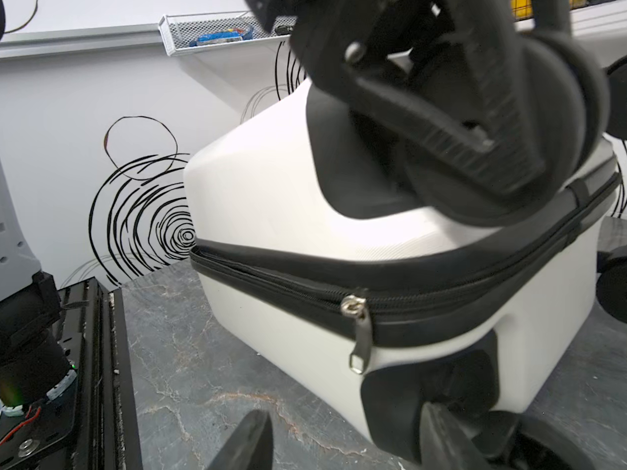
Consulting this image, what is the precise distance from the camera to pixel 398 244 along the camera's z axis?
15.1cm

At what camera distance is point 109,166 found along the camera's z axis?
68.0cm

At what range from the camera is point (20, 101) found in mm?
600

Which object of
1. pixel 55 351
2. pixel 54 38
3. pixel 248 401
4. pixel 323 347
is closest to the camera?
pixel 323 347

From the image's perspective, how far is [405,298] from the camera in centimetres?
15.5

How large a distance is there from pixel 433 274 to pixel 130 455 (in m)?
0.342

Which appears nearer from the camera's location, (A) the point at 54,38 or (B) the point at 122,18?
(A) the point at 54,38

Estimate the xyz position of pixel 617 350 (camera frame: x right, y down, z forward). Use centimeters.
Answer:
(29.8, 10.6, 29.8)

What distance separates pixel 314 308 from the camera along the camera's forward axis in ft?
0.639

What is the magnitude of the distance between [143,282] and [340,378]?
55.5cm

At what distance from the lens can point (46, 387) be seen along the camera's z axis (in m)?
0.402

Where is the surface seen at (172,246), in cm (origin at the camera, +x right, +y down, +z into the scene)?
(-30.4, 2.4, 76.7)

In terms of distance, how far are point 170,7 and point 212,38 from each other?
4.55 inches

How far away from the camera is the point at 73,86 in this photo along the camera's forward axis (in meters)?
0.624

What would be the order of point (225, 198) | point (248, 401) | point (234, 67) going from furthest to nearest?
point (234, 67), point (248, 401), point (225, 198)

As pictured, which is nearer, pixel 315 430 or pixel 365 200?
pixel 365 200

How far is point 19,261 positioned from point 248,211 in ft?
0.891

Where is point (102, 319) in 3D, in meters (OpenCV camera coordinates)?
(-0.333, 0.126, 0.572)

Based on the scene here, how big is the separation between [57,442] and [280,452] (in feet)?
0.745

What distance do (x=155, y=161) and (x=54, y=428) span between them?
0.477 metres

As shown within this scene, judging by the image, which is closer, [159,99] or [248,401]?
[248,401]

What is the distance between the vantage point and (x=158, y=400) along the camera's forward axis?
15.18 inches

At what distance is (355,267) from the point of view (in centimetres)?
16.7
